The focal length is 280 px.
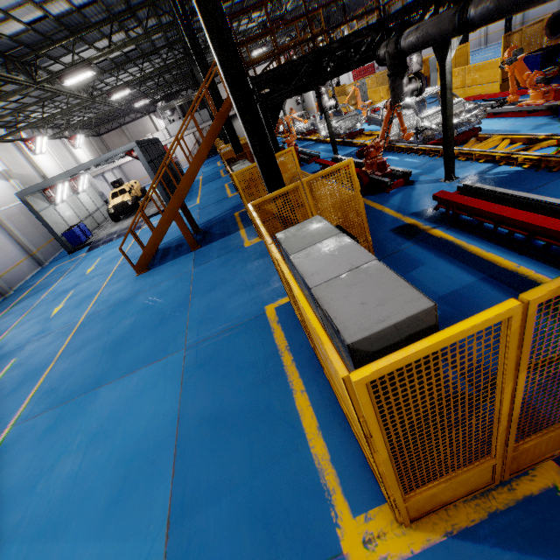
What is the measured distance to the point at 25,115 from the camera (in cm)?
2141

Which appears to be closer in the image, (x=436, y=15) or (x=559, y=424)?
(x=559, y=424)

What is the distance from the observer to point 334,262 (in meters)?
2.48

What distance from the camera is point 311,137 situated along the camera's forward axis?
21.2m

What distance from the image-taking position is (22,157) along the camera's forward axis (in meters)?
22.2

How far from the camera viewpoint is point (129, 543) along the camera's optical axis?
10.9 feet

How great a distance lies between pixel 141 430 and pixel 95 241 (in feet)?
60.4

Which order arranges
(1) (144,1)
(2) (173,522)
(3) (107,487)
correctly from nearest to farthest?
(2) (173,522), (3) (107,487), (1) (144,1)

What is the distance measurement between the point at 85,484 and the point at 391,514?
432cm

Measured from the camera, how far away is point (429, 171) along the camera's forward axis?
8.96 meters

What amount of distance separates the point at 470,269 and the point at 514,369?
3.77 m

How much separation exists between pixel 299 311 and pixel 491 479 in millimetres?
2450

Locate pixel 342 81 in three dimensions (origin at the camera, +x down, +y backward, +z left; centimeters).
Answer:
(-3055, -4316, -964)

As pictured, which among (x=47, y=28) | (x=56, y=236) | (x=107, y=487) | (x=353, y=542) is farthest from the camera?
(x=56, y=236)

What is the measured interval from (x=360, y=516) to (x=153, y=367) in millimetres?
4669

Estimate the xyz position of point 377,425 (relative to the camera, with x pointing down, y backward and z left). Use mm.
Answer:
(870, -1673, -583)

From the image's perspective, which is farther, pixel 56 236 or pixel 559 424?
pixel 56 236

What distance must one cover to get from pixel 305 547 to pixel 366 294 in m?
2.63

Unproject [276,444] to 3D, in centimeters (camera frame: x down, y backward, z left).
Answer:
(213, -364, 5)

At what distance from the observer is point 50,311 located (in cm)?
1112

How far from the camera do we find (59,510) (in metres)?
3.99

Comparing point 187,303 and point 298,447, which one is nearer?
point 298,447

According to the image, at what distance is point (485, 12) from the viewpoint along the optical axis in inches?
184
